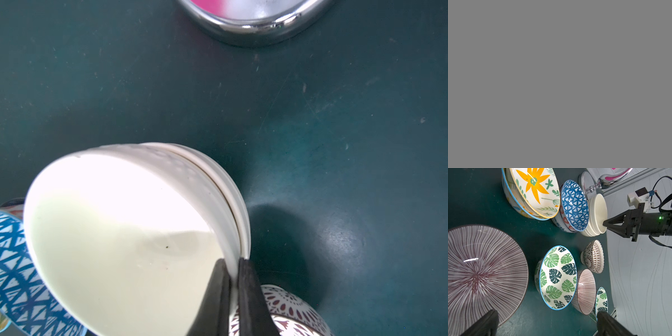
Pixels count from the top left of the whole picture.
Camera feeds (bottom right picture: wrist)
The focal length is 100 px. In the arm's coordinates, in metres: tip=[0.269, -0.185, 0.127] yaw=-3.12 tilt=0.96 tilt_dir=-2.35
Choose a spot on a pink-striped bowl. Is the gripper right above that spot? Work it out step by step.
Pink-striped bowl: pixel (468, 278)
Going straight down, the gripper lands at: (513, 303)
Error right in the picture ~ -0.045 m
Error up in the picture ~ 0.031 m
Picture right, in the arm's axes = (cos(yaw), sin(yaw)) = (cos(-3.12), sin(-3.12)) = (-1.000, -0.022)
Picture up, in the arm's axes = (-sin(yaw), cos(yaw)) = (0.022, -1.000)
Move = error right * picture right + error up * picture up = -0.045 * (-1.000, -0.022) + 0.031 * (0.022, -1.000) = (0.046, -0.030) m
Target = tip + move = (0.269, -0.185) + (0.046, -0.030) = (0.315, -0.215) m
Length of the move = sqrt(0.046**2 + (-0.030)**2) = 0.055 m
Lined up (within 0.02 m)? 0.055 >= 0.02, so no
